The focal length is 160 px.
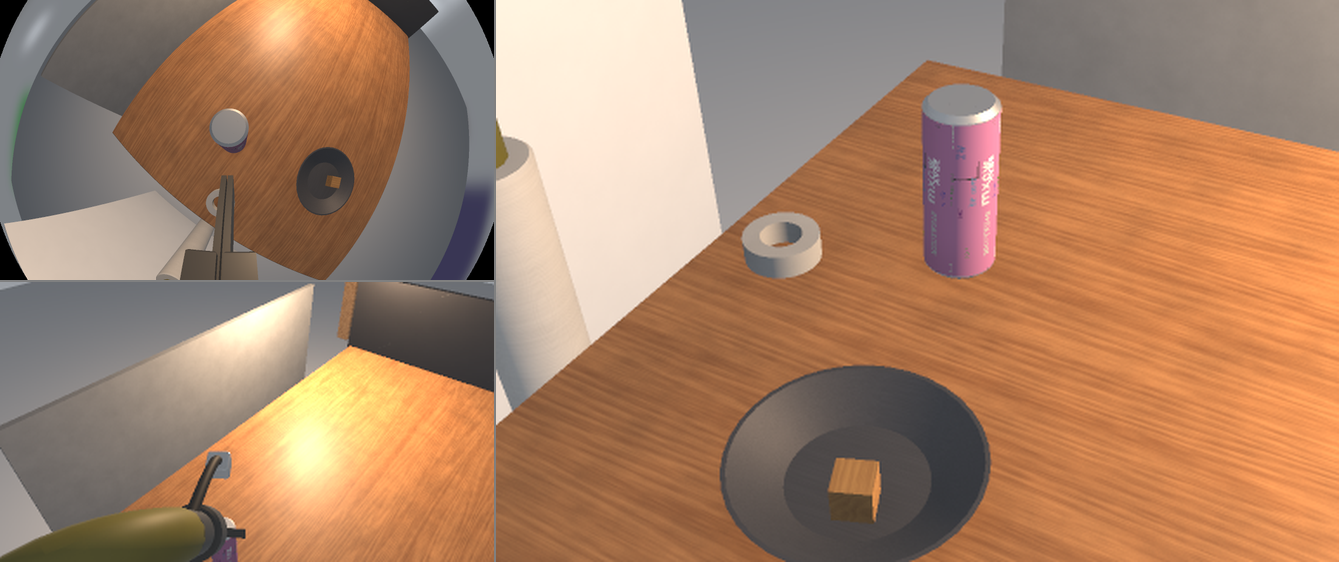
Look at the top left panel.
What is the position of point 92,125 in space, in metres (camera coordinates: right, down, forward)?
(-1.332, -0.127, 0.931)

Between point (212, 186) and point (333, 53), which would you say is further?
point (333, 53)

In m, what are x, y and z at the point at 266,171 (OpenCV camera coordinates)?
(0.042, 0.066, 0.336)

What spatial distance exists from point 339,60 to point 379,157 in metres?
0.305

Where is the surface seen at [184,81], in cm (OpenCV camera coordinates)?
(-15.4, -14.6, 36.0)

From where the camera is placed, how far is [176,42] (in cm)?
59.9

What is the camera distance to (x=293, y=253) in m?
0.308

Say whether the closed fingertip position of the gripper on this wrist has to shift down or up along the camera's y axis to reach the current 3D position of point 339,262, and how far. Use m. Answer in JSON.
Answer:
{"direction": "down", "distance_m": 0.301}

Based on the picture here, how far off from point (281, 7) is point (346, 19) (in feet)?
0.895

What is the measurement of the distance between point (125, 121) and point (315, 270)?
63.6 cm

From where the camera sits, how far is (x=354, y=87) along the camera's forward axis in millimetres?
375

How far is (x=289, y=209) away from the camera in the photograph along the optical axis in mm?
325

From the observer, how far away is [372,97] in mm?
374

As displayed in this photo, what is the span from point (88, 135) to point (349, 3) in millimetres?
1983

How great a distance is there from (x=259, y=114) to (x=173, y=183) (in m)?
0.245

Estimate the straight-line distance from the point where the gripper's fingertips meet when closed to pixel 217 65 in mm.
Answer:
341

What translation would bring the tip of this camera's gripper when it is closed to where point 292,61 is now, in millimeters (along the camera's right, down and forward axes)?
(131, -237, 265)

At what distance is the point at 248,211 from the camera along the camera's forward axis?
0.322m

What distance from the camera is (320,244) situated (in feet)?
1.025

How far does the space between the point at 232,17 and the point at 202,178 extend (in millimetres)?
462

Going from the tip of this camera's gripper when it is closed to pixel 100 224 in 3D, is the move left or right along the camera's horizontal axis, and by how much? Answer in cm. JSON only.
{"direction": "left", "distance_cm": 49.0}

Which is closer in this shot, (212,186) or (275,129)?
(212,186)

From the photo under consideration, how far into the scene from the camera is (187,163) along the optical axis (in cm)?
33.3

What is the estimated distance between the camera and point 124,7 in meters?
0.269
